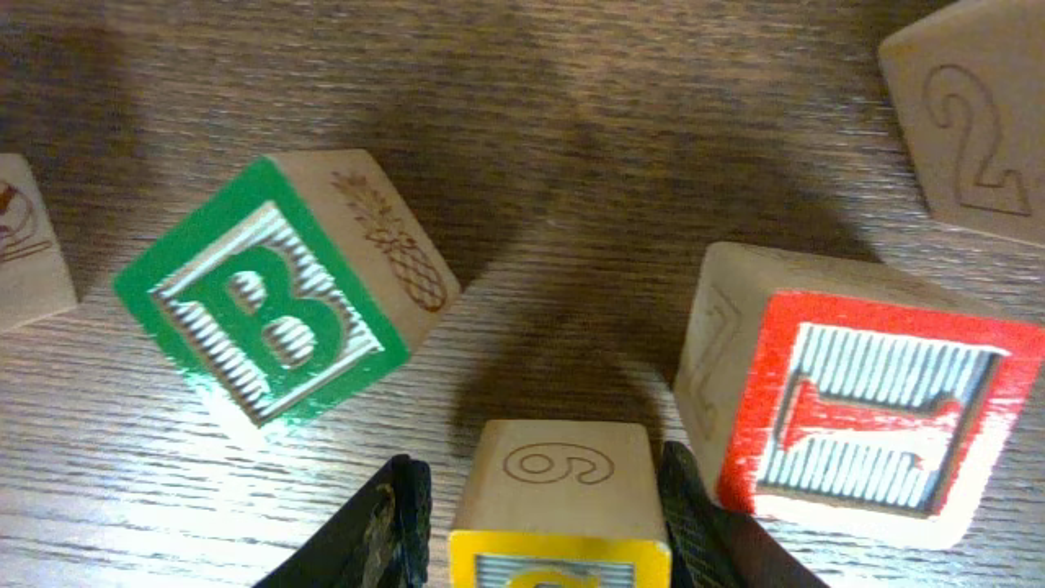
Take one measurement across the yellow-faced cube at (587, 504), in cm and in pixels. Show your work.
Real span ≈ 2.8 cm
Endpoints: (461, 504), (658, 504)
Span in the image = 658 - 461 = 197 px
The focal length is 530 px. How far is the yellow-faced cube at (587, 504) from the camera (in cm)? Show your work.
Distance from the camera = focal length · real span / span in the image = 530 · 2.8 / 197 = 7.5 cm
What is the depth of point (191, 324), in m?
0.070
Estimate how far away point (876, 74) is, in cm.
7.9
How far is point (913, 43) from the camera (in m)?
0.069
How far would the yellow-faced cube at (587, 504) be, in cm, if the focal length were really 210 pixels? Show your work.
Distance from the camera = focal length · real span / span in the image = 210 · 2.8 / 197 = 3.0 cm
